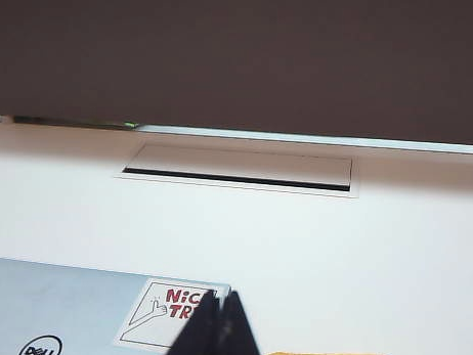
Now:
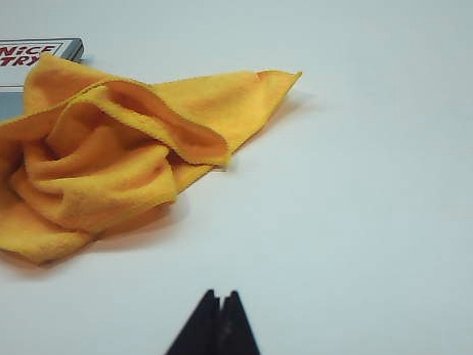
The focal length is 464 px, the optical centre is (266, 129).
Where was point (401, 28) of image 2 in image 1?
out of view
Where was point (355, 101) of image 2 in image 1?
out of view
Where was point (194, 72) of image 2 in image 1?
[322, 336]
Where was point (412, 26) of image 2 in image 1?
out of view
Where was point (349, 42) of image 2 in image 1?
[465, 317]
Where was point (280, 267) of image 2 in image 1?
out of view
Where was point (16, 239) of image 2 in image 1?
out of view
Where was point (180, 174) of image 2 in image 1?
out of view
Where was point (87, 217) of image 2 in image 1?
out of view
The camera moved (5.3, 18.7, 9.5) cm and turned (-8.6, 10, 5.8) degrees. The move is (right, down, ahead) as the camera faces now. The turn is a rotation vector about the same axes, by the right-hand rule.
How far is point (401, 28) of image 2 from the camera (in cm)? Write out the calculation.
Match in image 1: out of view, so can't triangulate
Estimated depth ≈ 47.2 cm
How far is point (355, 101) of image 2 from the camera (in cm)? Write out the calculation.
Match in image 1: out of view, so can't triangulate
Estimated depth ≈ 36.9 cm
